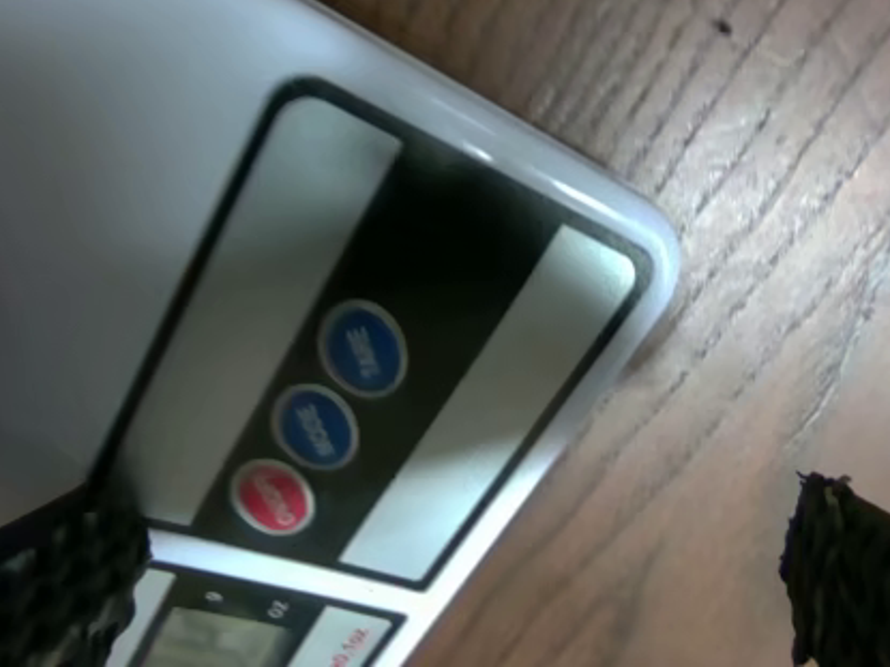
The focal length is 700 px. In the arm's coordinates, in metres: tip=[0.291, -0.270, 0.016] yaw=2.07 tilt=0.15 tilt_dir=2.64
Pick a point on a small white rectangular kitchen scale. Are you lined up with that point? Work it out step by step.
Small white rectangular kitchen scale: pixel (33, 151)
Going straight down, the gripper lands at: (452, 480)
Offset right in the image ~ -0.046 m
Offset up in the image ~ 0.051 m
Image right, in the arm's axes = (cos(yaw), sin(yaw)) = (cos(2.07), sin(2.07)) = (-0.479, 0.878)
Image up, in the arm's axes = (-sin(yaw), cos(yaw)) = (-0.878, -0.479)
Move = offset right * image right + offset up * image up = -0.046 * (-0.479, 0.878) + 0.051 * (-0.878, -0.479) = (-0.023, -0.065) m
Goal = tip + move = (0.291, -0.270) + (-0.023, -0.065) = (0.268, -0.335) m
Distance to move = sqrt((-0.023)**2 + (-0.065)**2) = 0.069 m
Lined up (within 0.02 m)? 0.069 >= 0.02, so no
